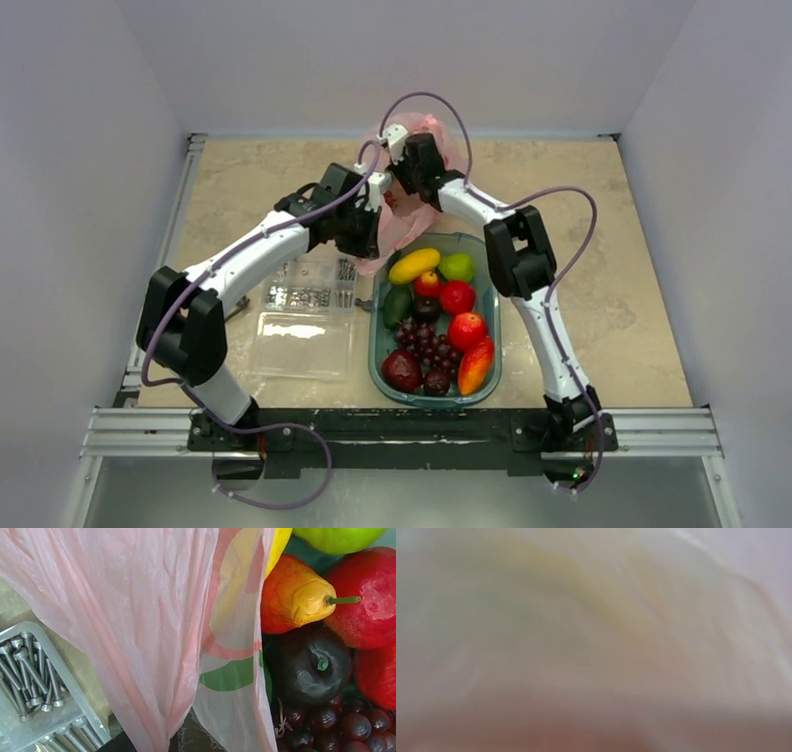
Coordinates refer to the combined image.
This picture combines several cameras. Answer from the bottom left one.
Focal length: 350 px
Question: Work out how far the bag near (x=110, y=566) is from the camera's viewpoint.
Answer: The camera sees the bag near (x=110, y=566) at a depth of 4.5 in.

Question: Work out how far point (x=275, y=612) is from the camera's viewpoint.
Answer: The camera sees point (x=275, y=612) at a depth of 9.1 in.

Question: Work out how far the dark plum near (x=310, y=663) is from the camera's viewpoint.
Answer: The camera sees the dark plum near (x=310, y=663) at a depth of 9.7 in.

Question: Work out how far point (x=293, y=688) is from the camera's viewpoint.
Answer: The camera sees point (x=293, y=688) at a depth of 9.8 in.

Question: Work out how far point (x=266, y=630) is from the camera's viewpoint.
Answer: The camera sees point (x=266, y=630) at a depth of 9.9 in.

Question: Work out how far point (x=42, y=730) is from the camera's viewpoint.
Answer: The camera sees point (x=42, y=730) at a depth of 9.5 in.

